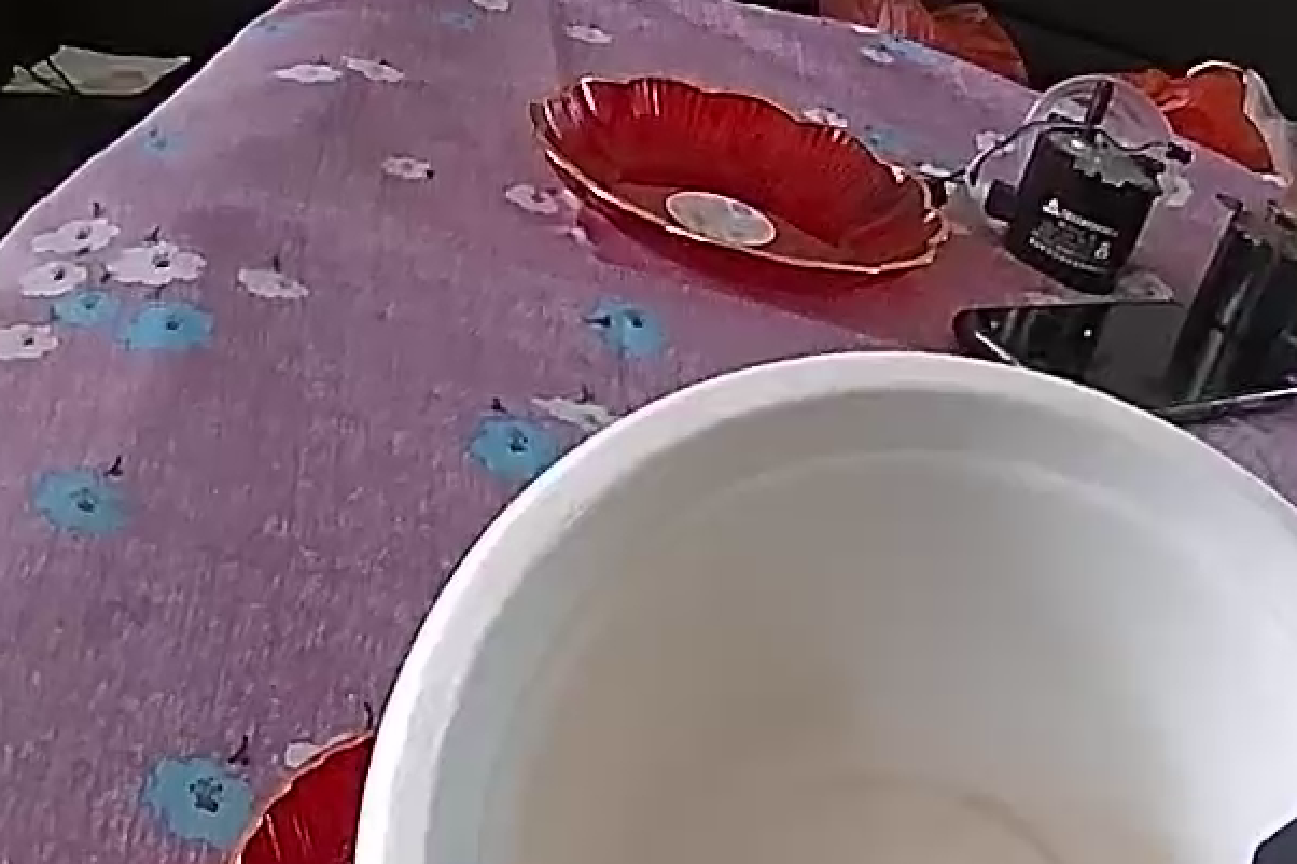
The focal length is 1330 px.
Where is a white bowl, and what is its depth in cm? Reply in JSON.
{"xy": [936, 673], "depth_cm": 15.0}
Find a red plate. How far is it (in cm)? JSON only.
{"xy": [731, 177], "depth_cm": 57.7}
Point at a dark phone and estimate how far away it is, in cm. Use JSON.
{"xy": [1104, 343], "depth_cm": 52.4}
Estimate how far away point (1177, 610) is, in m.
0.145
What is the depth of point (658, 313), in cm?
46.5
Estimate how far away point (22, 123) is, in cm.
137.9
